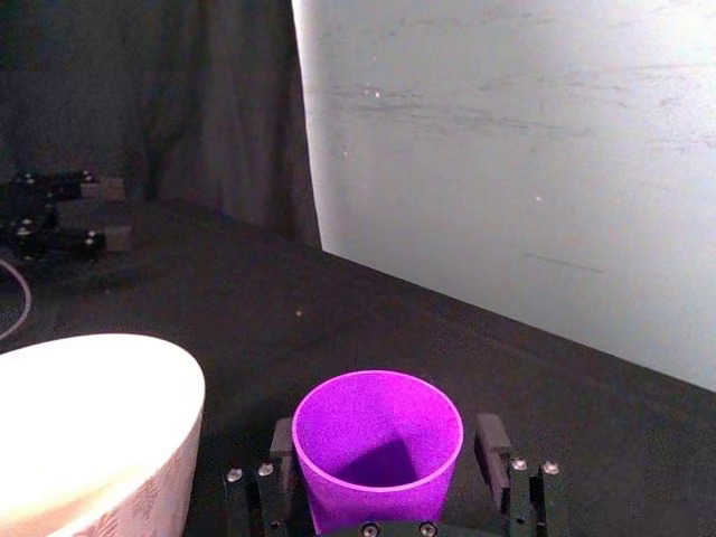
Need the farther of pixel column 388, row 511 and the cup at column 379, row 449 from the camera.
the cup at column 379, row 449

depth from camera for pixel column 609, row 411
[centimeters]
It's roughly 30.1 centimeters from the lens.

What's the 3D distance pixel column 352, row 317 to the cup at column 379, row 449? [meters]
It comes to 0.241 meters.

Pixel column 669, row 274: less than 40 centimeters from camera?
no

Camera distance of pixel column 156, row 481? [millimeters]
It's 157 millimeters away.

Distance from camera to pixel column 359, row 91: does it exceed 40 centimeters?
yes

